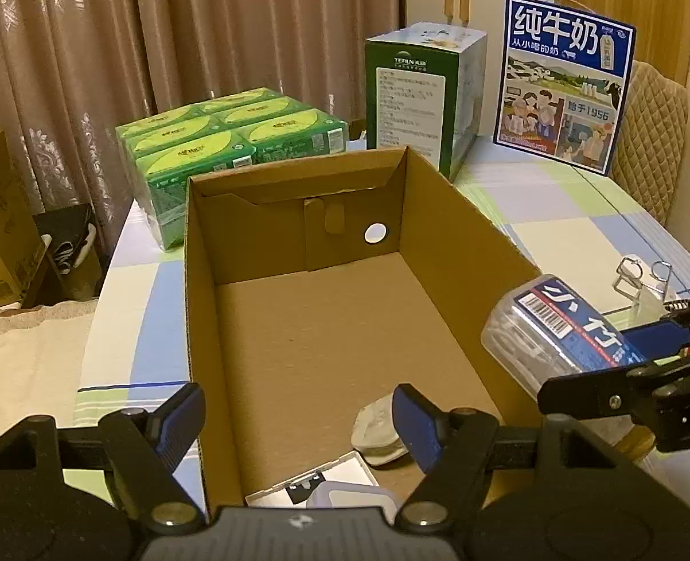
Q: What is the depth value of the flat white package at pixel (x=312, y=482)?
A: 273 mm
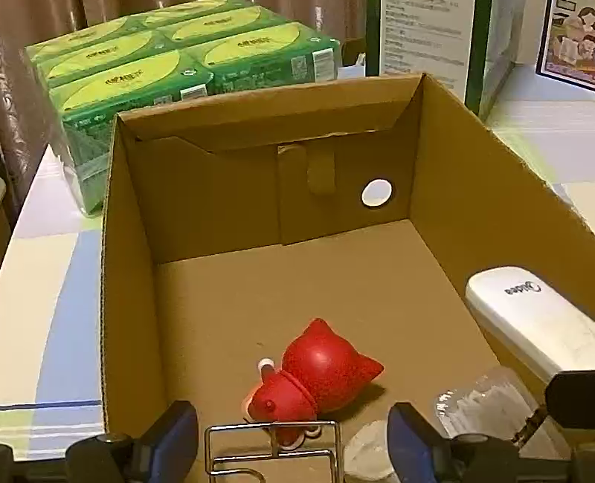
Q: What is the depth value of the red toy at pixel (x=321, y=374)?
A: 286 mm
